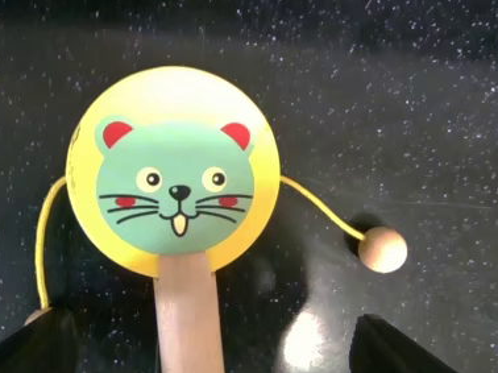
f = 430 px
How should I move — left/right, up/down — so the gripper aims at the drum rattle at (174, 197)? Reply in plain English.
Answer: Correction is 0.8 cm left and 3.1 cm up.
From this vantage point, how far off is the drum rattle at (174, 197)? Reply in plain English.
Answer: I'd say 8.7 cm.
